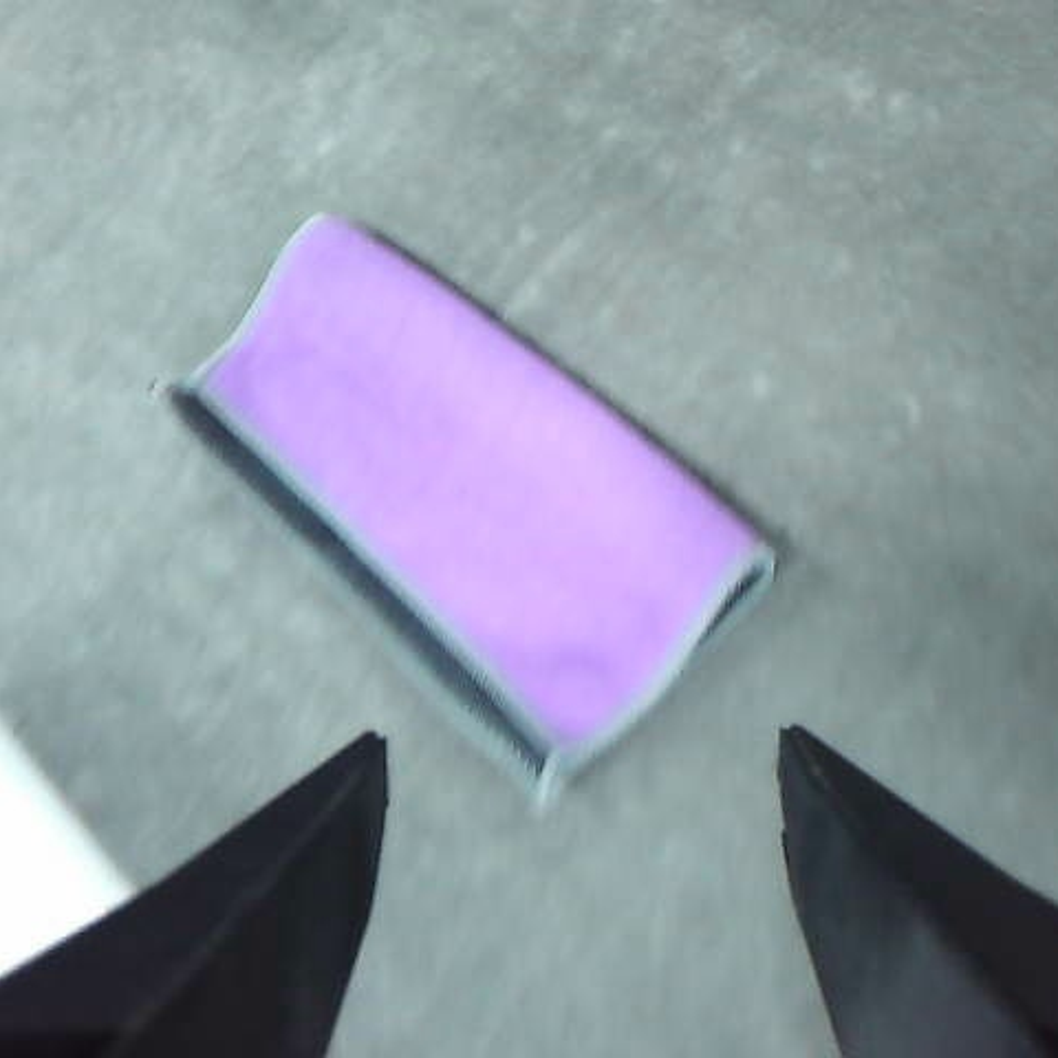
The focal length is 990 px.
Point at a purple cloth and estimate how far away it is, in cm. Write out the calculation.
Position in the image: (571, 563)
Endpoints: (379, 572), (561, 371)
Apparent size = sqrt((561 - 379)^2 + (572 - 371)^2) = 271 px
True size: about 10.3 cm
Depth = focal length * true size / apparent size = 990 * 10.3 / 271 = 37.6 cm
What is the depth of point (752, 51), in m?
0.394
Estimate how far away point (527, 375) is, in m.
0.375
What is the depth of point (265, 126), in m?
0.481
